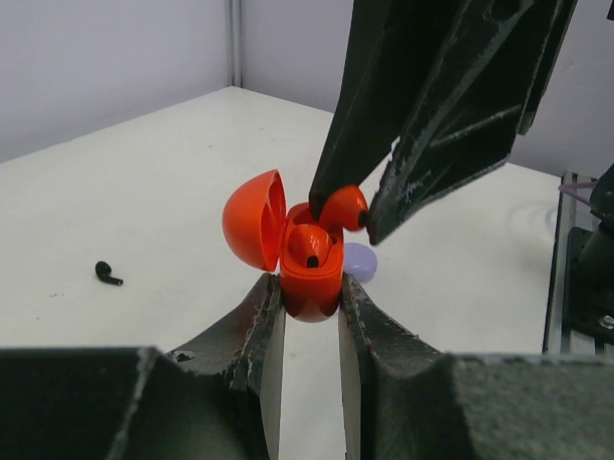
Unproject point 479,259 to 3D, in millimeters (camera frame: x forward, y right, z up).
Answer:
(458, 203, -34)

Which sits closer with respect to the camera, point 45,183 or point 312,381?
point 312,381

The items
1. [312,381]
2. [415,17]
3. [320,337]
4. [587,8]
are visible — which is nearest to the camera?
[415,17]

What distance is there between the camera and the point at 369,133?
147 mm

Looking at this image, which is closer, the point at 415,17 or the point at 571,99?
the point at 415,17

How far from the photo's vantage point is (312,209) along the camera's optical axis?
138 millimetres

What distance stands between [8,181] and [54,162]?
0.218 feet

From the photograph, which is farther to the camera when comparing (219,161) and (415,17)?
(219,161)

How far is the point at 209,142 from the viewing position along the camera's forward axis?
0.657 meters

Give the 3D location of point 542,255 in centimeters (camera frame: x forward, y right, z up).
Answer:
(47.4, 28.8, -3.1)

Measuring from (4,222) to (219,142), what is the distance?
12.69 inches

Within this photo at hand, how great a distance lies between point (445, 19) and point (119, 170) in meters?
0.526

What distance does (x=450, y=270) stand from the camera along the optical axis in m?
0.439

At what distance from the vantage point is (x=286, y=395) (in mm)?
302

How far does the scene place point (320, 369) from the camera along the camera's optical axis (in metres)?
0.323

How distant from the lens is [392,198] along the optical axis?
0.125m

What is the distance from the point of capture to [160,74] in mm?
754

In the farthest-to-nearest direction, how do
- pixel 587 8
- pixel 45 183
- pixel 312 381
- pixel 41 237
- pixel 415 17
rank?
pixel 587 8, pixel 45 183, pixel 41 237, pixel 312 381, pixel 415 17

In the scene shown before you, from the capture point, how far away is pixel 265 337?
8.7 centimetres

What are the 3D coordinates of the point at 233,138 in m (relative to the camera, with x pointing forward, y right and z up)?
(0.676, -0.126, 0.156)

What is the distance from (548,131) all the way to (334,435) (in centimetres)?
64.4

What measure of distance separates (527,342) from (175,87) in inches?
29.56

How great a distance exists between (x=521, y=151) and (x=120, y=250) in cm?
67.9
